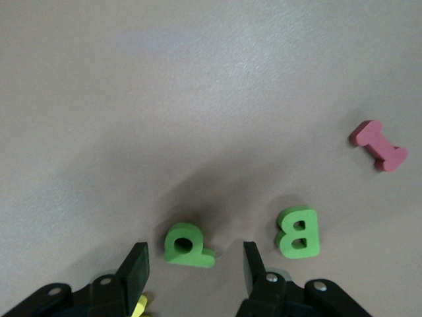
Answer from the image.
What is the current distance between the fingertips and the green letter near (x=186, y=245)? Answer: The fingertips are 0.8 centimetres from the green letter near (x=186, y=245).
